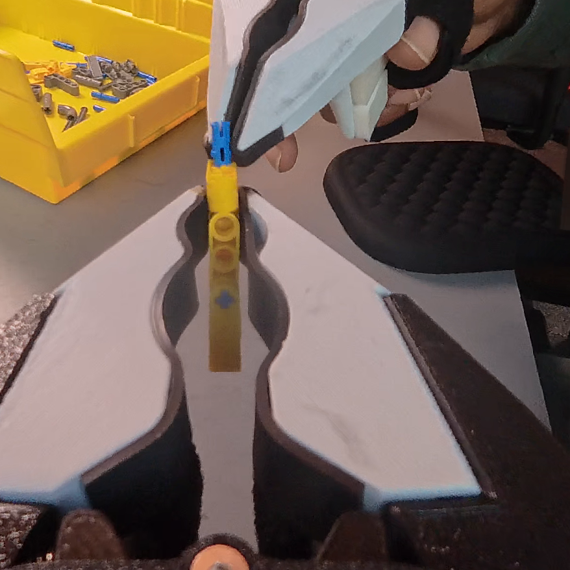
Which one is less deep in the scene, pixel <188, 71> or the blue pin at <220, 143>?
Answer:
The blue pin at <220, 143>, it seems.
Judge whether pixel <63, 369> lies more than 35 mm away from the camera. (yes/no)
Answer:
yes
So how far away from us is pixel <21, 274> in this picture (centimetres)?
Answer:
27.6 cm, roughly.
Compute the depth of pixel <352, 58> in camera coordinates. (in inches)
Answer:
Roughly 5.6 in from the viewpoint.
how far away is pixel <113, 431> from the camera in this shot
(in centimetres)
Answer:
It's 7.1 cm away.
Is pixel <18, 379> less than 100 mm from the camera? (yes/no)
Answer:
yes
